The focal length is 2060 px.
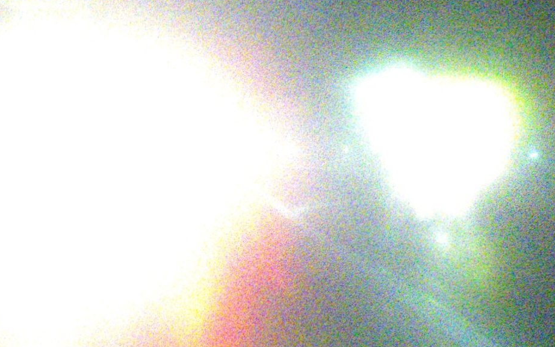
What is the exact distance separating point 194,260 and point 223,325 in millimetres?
836

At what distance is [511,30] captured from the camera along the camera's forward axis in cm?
5773

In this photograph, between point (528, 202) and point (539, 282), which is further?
point (539, 282)

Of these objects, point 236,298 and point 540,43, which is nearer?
point 236,298

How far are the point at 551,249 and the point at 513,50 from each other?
7.40 metres

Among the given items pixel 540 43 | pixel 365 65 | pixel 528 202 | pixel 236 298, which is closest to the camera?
pixel 236 298

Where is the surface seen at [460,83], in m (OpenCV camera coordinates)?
(5.10, -2.49, 57.92)

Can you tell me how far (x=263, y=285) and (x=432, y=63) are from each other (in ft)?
112

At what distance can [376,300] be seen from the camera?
53.1 metres

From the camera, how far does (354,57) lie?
66.6 metres

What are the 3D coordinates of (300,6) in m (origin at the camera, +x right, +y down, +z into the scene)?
(0.72, -5.37, 66.63)

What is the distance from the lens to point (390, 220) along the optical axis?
2088 inches

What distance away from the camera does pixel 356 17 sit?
6651 cm

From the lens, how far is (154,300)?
24395mm

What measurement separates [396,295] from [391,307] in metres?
5.29

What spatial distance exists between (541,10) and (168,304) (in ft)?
115

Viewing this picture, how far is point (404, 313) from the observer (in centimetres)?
5299

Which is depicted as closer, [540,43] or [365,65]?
[540,43]

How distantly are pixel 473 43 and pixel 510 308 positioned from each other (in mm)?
8786

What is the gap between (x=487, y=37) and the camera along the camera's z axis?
5782cm

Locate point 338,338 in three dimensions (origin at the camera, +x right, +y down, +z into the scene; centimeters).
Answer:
(157, 421, 5301)

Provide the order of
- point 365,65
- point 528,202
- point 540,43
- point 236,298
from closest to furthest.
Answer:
point 236,298
point 528,202
point 540,43
point 365,65

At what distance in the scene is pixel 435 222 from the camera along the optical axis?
52928 millimetres
